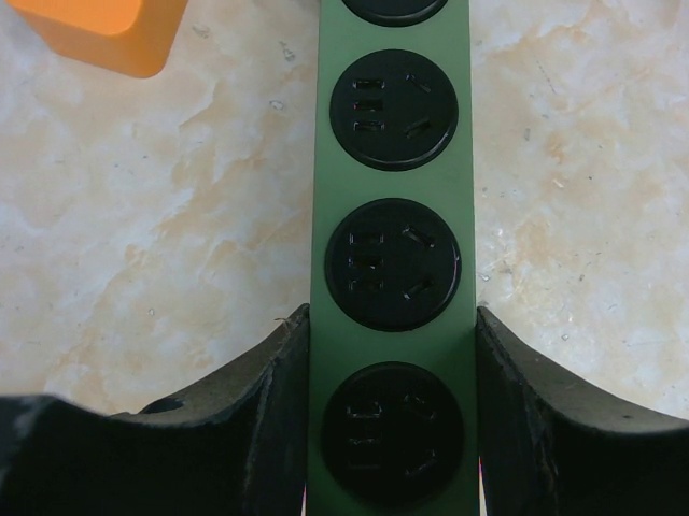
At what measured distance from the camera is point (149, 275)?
0.199m

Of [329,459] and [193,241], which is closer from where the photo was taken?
[329,459]

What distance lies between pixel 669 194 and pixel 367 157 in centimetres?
17.0

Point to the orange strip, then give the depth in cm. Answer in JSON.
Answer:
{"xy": [98, 32], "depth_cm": 17.8}

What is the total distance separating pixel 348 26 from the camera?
5.51 inches

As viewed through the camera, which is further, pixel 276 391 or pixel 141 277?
pixel 141 277

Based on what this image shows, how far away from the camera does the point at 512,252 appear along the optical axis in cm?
20.4

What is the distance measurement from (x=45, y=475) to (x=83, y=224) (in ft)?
0.601

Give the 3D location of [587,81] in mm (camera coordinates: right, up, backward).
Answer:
(118, 86, -214)

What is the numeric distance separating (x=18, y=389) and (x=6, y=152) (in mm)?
95

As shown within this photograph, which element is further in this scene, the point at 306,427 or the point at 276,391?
the point at 306,427

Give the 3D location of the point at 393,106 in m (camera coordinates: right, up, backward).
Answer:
(0.014, 0.043, -0.132)

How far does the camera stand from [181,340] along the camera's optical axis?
0.644 feet

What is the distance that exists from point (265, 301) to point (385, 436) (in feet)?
0.318

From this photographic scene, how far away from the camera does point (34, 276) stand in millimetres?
198

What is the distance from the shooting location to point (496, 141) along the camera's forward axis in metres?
0.209

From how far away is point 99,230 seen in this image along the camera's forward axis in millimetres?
200

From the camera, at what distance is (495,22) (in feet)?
0.708
